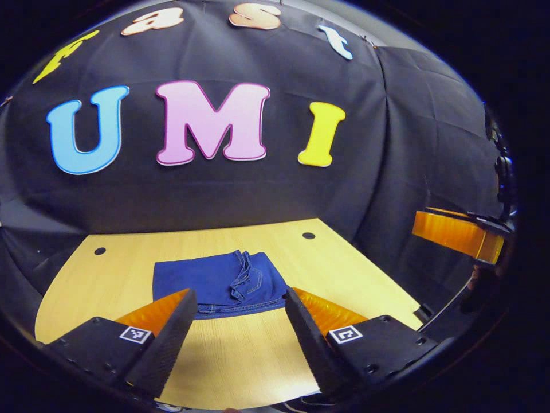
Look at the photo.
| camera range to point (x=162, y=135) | 42.6 centimetres |
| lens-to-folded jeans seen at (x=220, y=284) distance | 43.3 centimetres |
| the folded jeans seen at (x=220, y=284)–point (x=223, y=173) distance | 38.6 centimetres |
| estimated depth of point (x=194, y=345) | 24.7 centimetres |
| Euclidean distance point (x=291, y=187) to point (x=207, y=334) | 59.9 centimetres |
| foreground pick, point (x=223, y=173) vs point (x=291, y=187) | point (x=223, y=173) |
